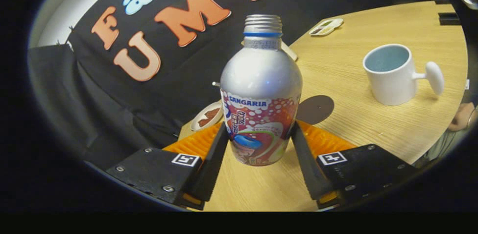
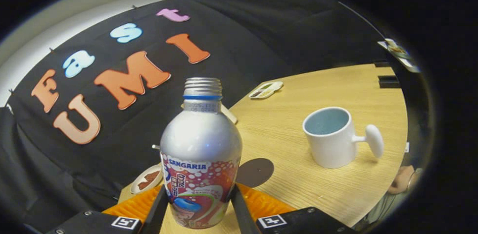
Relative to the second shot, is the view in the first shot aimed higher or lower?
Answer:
lower
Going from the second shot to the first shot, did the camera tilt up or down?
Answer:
down
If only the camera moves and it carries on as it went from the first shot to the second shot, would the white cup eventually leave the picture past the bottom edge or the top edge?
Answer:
the bottom edge
